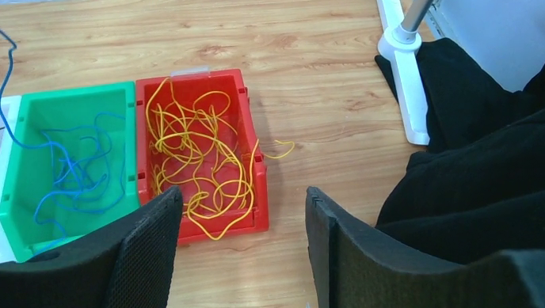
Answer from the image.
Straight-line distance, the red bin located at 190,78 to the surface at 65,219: 8 inches.
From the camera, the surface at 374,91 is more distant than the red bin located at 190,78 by 4 inches.
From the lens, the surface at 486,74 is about 20 inches away.
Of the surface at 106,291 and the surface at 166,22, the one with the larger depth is the surface at 166,22.
